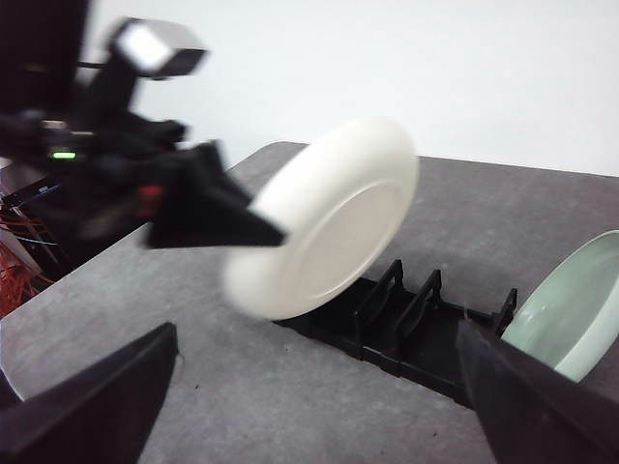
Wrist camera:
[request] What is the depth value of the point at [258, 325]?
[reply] ~24.7 inches
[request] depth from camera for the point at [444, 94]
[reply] ~31.6 inches
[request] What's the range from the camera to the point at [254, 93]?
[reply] ~44.2 inches
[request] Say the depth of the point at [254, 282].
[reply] ~13.5 inches
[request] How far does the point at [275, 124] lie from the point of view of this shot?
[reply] ~45.1 inches
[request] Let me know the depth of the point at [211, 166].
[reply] ~11.7 inches
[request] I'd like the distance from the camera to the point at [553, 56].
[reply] ~25.9 inches
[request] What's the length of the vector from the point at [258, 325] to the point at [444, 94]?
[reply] ~20.8 inches
